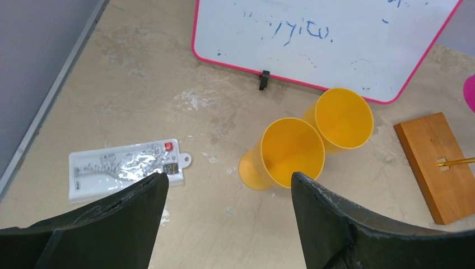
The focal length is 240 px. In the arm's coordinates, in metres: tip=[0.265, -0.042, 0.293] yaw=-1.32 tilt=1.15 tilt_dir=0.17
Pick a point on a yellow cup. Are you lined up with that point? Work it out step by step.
Yellow cup: pixel (287, 152)
Going straight down, the gripper lands at: (206, 200)
Offset right in the image ≈ 0.113 m
Offset up in the image ≈ 0.067 m
Image right, in the arm's axes = (cos(yaw), sin(yaw)) = (cos(-1.32), sin(-1.32)) = (0.248, -0.969)
Image up, in the arm's axes = (-sin(yaw), cos(yaw)) = (0.969, 0.248)
Move = offset right × image right + offset up × image up = 0.113 × (0.248, -0.969) + 0.067 × (0.969, 0.248) = (0.093, -0.093) m
Target = tip + move = (0.265, -0.042) + (0.093, -0.093) = (0.358, -0.135) m
Length of the move = √(0.093² + (-0.093)²) = 0.132 m
Lined up (within 0.02 m)? 0.132 ≥ 0.02, so no
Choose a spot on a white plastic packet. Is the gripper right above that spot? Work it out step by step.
White plastic packet: pixel (106, 169)
Going straight down, the gripper lands at: (206, 200)
Offset right in the image ≈ -0.166 m
Offset up in the image ≈ 0.047 m
Image right, in the arm's axes = (cos(yaw), sin(yaw)) = (cos(-1.32), sin(-1.32)) = (0.248, -0.969)
Image up, in the arm's axes = (-sin(yaw), cos(yaw)) = (0.969, 0.248)
Move = offset right × image right + offset up × image up = -0.166 × (0.248, -0.969) + 0.047 × (0.969, 0.248) = (0.004, 0.173) m
Target = tip + move = (0.265, -0.042) + (0.004, 0.173) = (0.269, 0.131) m
Length of the move = √(0.004² + 0.173²) = 0.173 m
Lined up (within 0.02 m)? 0.173 ≥ 0.02, so no
